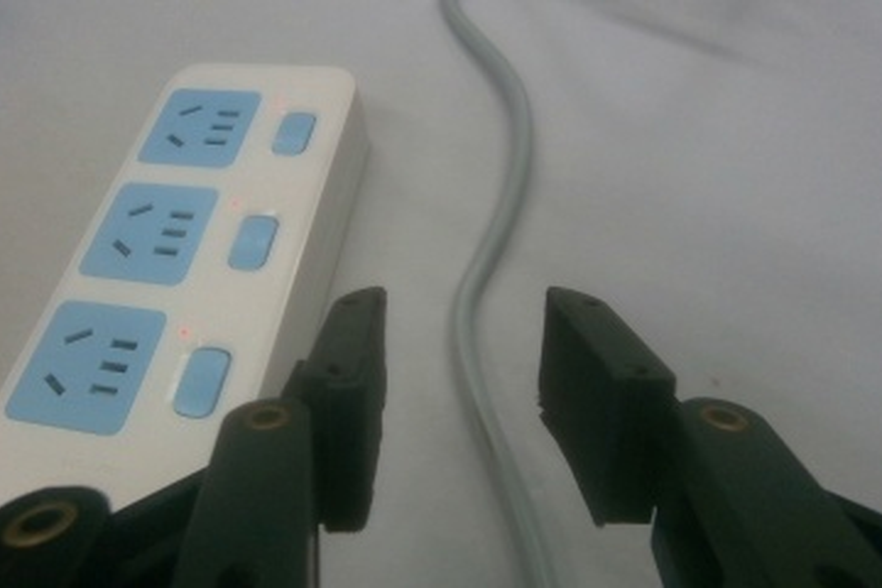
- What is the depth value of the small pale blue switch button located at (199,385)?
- 13.4 cm
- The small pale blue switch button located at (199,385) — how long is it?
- 1.8 cm
